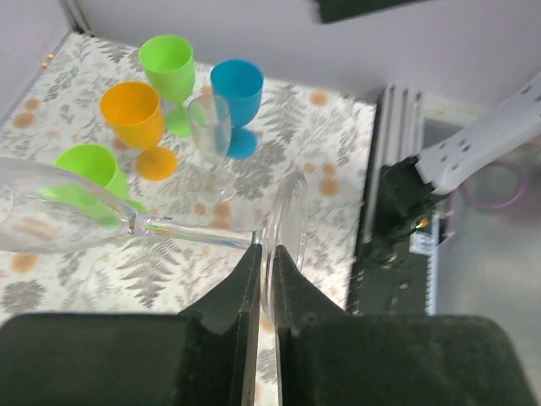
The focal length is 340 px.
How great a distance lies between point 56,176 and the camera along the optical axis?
182 millimetres

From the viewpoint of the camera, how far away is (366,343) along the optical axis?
1.27 inches

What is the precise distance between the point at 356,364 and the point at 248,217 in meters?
0.575

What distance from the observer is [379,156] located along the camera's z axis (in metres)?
0.678

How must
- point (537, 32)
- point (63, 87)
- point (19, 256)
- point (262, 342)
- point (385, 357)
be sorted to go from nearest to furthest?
point (385, 357) → point (262, 342) → point (19, 256) → point (537, 32) → point (63, 87)

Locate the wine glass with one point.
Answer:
[286,230]

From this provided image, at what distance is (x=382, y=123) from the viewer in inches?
28.18

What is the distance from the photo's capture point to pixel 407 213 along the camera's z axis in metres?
0.507

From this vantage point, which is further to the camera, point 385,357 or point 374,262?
point 374,262

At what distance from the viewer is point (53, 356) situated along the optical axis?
3.2cm

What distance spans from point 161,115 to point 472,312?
59.7cm

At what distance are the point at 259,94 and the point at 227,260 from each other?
0.894ft

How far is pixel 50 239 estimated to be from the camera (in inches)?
6.83

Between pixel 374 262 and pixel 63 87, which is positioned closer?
pixel 374 262

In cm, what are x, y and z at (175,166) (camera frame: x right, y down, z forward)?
(-17.8, -6.9, 64.0)

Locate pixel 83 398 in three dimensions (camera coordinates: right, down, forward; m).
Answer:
(-0.017, 0.017, 0.030)

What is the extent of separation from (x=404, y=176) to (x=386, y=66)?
0.335m

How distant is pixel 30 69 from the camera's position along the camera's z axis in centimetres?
71.3
